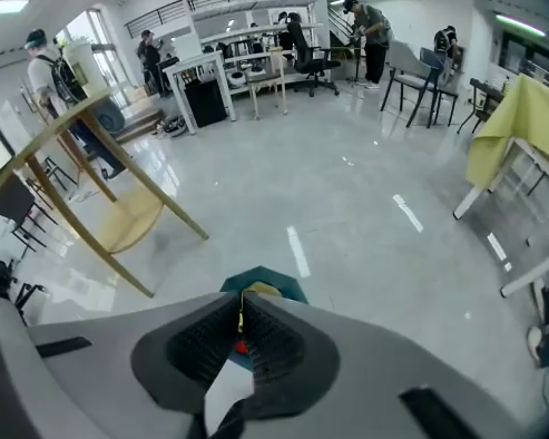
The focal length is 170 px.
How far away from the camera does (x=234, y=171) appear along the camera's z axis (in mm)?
1092

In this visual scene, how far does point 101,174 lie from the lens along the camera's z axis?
1.40 metres

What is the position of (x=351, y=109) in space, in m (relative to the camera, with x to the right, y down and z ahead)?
(0.926, -1.224, 1.654)

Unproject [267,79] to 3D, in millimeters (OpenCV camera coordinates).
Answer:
(-16, -1312, 1282)

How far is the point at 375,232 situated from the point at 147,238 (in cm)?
119.1

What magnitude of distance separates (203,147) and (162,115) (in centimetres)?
194.5

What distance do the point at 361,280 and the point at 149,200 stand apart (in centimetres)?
91.8

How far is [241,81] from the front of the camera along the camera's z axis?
205.8cm

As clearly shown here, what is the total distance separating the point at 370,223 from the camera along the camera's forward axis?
30.35 inches

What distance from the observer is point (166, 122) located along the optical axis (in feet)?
5.64

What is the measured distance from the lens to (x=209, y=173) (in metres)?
1.11

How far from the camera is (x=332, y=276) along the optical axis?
2.105ft

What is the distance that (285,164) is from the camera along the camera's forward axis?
3.571 feet

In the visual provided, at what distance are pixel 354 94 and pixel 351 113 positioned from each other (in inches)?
36.27

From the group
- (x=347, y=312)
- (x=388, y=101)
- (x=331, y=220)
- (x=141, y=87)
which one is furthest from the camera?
(x=141, y=87)

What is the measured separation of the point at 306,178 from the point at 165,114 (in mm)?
2990

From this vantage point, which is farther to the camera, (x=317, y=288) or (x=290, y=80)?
(x=290, y=80)

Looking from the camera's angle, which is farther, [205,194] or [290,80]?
[290,80]

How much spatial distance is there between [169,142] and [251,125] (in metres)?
0.97

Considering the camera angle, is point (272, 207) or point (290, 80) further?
point (290, 80)

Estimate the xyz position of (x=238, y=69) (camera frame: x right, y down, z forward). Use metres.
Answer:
(-0.494, -2.459, 2.095)

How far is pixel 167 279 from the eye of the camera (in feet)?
2.15

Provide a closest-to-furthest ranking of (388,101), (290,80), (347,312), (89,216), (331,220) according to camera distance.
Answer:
(347,312), (331,220), (89,216), (388,101), (290,80)
